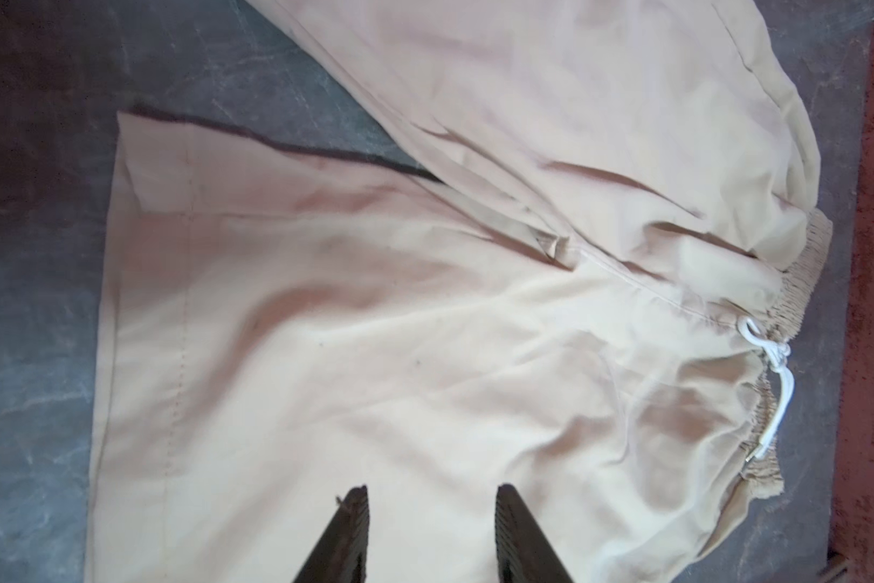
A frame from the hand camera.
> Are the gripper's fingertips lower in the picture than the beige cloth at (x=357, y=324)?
yes
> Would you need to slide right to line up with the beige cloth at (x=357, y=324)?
no
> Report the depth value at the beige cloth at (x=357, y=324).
roughly 18.9 centimeters
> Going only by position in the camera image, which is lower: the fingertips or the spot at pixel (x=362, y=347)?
the fingertips
